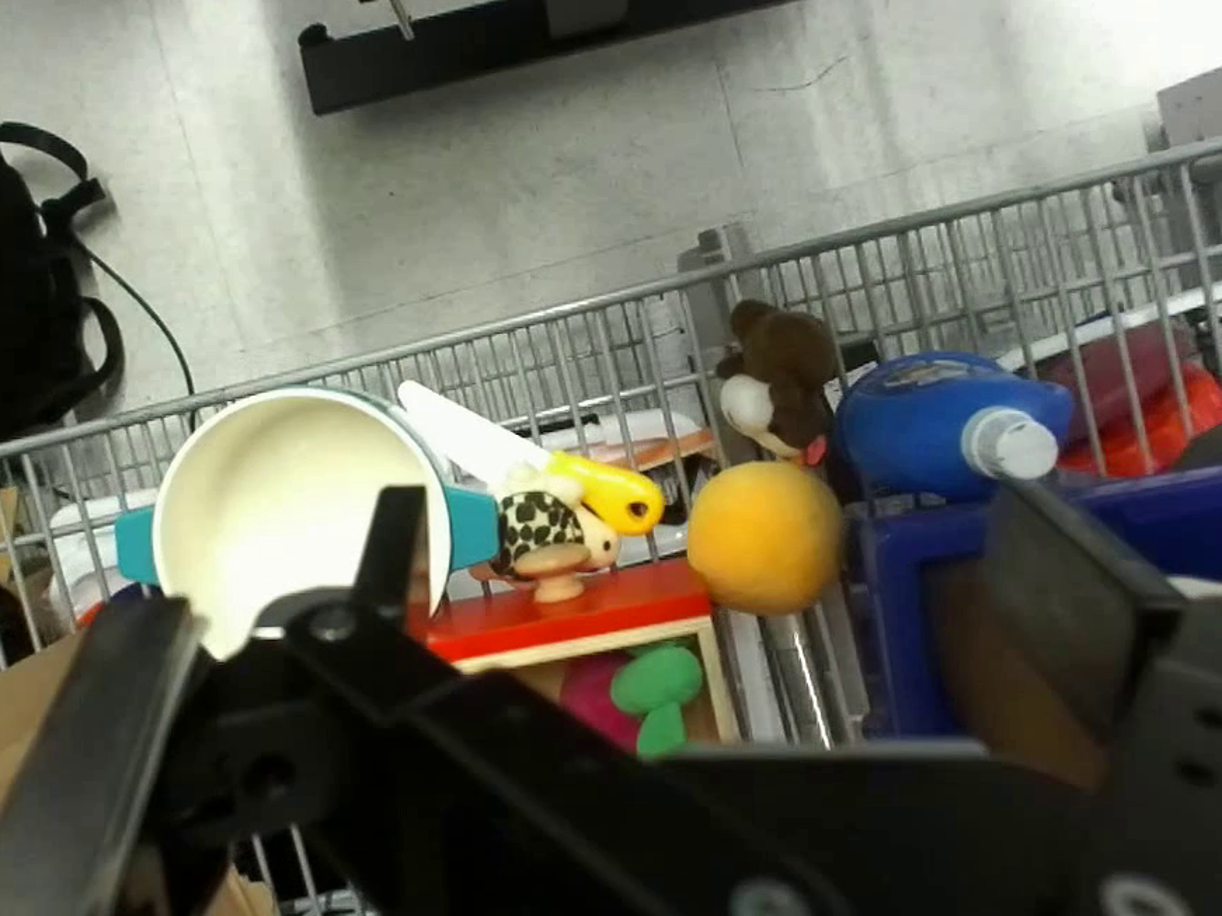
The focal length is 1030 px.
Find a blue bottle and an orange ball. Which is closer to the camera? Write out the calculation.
Blue bottle: at (951, 425), depth ≈ 36.5 cm
Orange ball: at (763, 528), depth ≈ 41.0 cm
Comparison: 36.5 < 41.0
Closer: blue bottle
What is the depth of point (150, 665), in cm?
10.4
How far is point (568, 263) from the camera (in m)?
1.171
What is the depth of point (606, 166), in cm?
116.1
